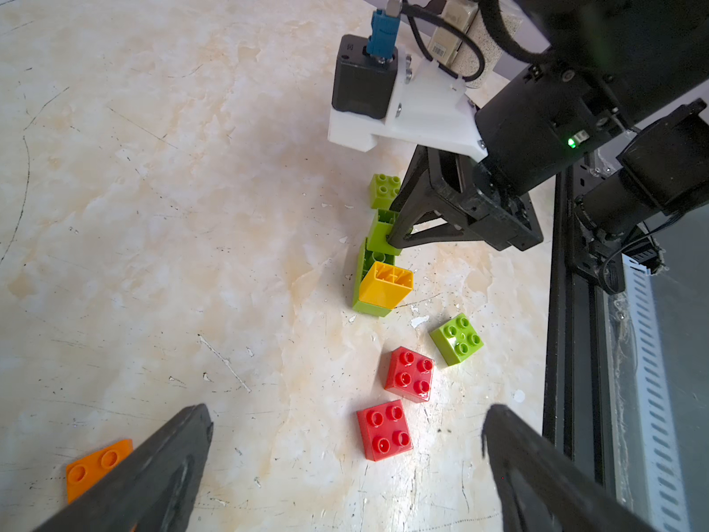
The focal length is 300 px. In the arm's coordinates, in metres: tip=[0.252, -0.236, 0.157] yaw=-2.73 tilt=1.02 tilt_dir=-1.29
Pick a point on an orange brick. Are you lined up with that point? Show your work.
Orange brick: at (99, 462)
Spot straight below the gripper: (301, 433)
Gap right in the image ≈ -0.122 m
Gap up in the image ≈ -0.015 m
Image right, in the arm's axes = (cos(yaw), sin(yaw)) = (cos(-2.73), sin(-2.73)) = (-0.916, -0.400)
Image up, in the arm's axes = (-sin(yaw), cos(yaw)) = (0.400, -0.916)
Move = gap right × image right + gap up × image up = -0.122 × (-0.916, -0.400) + (-0.015) × (0.400, -0.916) = (0.106, 0.063) m
Goal = tip + move = (0.252, -0.236) + (0.106, 0.063) = (0.358, -0.173) m
Distance to move = √(0.106² + 0.063²) = 0.123 m
Lined up (within 0.02 m)? 0.123 ≥ 0.02, so no
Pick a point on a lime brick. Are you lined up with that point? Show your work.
Lime brick: at (456, 338)
Spot straight below the gripper: (301, 433)
Gap right in the image ≈ 0.132 m
Gap up in the image ≈ 0.069 m
Image right, in the arm's axes = (cos(yaw), sin(yaw)) = (cos(-2.73), sin(-2.73)) = (-0.916, -0.400)
Image up, in the arm's axes = (-sin(yaw), cos(yaw)) = (0.400, -0.916)
Move = gap right × image right + gap up × image up = 0.132 × (-0.916, -0.400) + 0.069 × (0.400, -0.916) = (-0.093, -0.116) m
Goal = tip + move = (0.252, -0.236) + (-0.093, -0.116) = (0.159, -0.352) m
Distance to move = √((-0.093)² + (-0.116)²) = 0.149 m
Lined up (within 0.02 m)? 0.149 ≥ 0.02, so no
